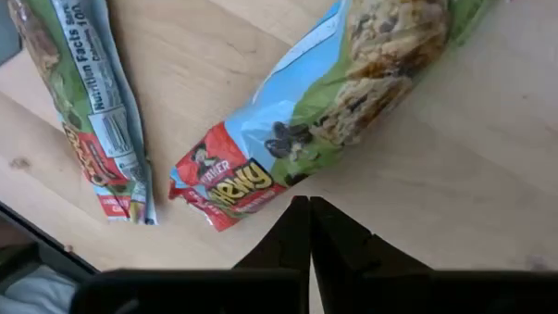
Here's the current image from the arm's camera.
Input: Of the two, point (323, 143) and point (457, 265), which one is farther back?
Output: point (457, 265)
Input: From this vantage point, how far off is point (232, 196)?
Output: 11.4 cm
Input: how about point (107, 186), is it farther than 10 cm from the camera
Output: yes
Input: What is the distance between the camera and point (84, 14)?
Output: 11.6 cm
